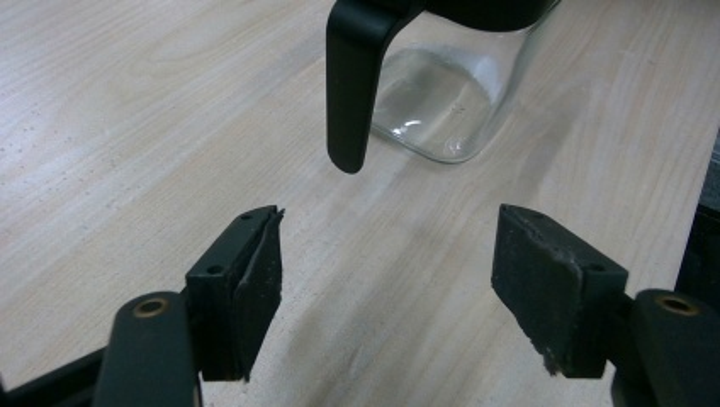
From this vantage point, how far off is the point at 685,33?
[A] 5 inches [B] 3 inches [C] 16 inches [D] 9 inches
[D]
For the handle seen at 354,83 and the point at 275,182, whose distance to the camera is larger?
[A] the handle seen at 354,83 [B] the point at 275,182
[B]
Find the distance between the point at 340,326 and the camera.
[A] 3 inches [B] 5 inches
[B]
closest to cam between the point at 428,390 and the point at 196,207?
[A] the point at 196,207 [B] the point at 428,390
[B]
